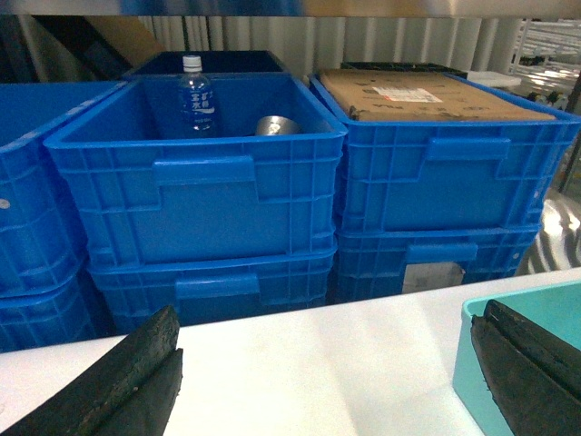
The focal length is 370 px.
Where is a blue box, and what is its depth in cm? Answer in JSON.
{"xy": [162, 195], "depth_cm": 40.0}
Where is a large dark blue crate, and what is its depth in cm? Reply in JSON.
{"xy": [43, 240], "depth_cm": 37.8}
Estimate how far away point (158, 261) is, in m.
0.446
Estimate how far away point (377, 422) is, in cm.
33.3
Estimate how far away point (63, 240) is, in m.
0.407
